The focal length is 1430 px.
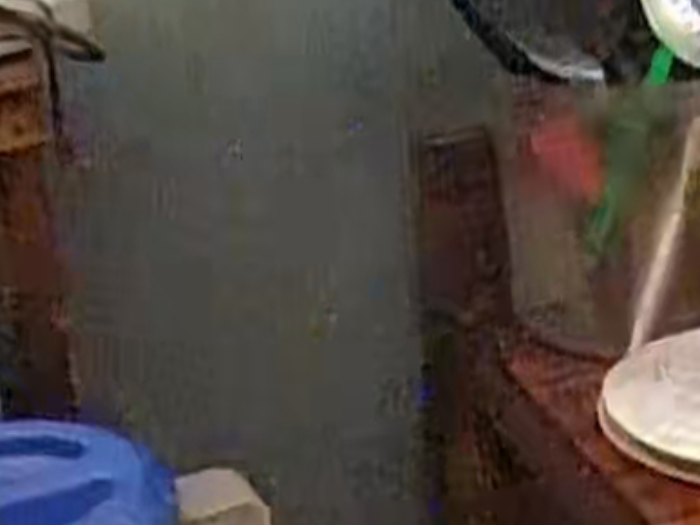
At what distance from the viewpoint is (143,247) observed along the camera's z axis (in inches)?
41.04

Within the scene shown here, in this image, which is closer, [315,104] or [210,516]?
[210,516]

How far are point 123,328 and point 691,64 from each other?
1.536 feet

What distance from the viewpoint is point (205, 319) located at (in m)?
1.115

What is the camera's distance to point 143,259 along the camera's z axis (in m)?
1.051

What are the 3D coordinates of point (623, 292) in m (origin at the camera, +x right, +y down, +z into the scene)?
(0.212, 0.023, 1.110)

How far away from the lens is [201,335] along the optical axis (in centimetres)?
112.3

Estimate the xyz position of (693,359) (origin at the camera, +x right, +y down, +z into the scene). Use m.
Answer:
(0.230, 0.065, 0.960)

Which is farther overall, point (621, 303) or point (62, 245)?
point (621, 303)

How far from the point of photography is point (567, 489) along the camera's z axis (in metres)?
1.294

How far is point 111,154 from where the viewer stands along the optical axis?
953 millimetres

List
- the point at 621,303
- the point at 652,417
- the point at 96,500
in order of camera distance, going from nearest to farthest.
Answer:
the point at 96,500, the point at 652,417, the point at 621,303

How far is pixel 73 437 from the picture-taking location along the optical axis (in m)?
0.586

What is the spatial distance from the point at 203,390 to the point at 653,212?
380 mm

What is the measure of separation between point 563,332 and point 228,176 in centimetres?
30.8

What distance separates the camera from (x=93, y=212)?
3.223ft

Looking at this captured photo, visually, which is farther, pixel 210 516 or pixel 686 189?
pixel 686 189

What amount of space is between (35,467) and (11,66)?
0.354 m

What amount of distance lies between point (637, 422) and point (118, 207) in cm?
37.8

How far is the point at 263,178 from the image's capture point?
1.036m

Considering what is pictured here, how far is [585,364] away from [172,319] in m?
0.320

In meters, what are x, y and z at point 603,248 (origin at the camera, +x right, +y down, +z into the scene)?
(0.188, -0.010, 1.063)

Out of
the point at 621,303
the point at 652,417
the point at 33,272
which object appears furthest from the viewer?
the point at 621,303
